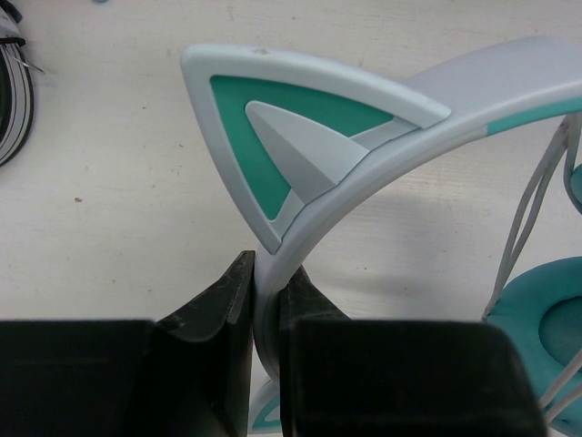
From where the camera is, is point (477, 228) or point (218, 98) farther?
point (477, 228)

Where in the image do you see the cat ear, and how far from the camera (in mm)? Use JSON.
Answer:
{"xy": [274, 119], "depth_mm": 74}

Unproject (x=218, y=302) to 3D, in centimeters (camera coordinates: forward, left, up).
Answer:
(9.1, 1.7, -2.1)

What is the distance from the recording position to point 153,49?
12.31 inches

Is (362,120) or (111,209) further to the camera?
(111,209)

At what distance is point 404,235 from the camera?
30.4 centimetres

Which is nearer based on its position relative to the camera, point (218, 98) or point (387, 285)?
point (218, 98)

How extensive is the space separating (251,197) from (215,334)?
0.033m

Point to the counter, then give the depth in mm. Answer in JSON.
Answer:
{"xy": [119, 181], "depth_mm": 317}

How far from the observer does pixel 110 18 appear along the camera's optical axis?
1.031 feet

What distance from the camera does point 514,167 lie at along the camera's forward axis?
29.7 centimetres

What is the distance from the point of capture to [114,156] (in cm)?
31.7

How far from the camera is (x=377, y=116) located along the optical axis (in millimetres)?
73

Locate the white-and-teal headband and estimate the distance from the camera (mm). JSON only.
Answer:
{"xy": [383, 165], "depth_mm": 76}

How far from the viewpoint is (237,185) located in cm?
8.4

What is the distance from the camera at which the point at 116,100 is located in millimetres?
316

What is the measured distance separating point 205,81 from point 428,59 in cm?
29.0

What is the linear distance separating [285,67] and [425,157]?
0.113ft

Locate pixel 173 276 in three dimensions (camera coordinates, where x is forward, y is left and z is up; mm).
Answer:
(316, 98, -48)

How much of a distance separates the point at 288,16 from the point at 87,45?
18.1 cm
